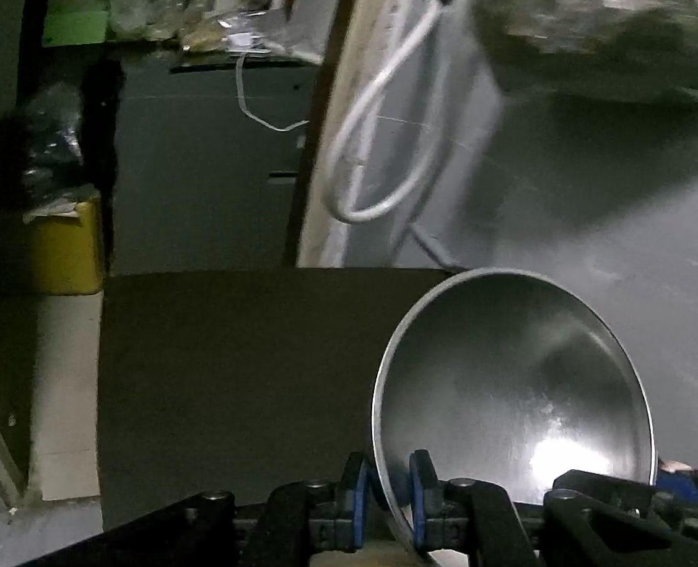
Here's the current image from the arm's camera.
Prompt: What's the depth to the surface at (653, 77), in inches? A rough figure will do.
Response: 12 inches

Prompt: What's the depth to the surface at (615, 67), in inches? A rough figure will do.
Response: 12 inches

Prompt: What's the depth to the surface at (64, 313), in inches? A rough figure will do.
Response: 56 inches

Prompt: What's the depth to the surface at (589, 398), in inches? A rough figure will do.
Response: 8 inches

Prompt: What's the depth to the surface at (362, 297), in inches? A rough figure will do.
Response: 20 inches

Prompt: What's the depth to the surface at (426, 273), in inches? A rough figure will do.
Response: 23 inches

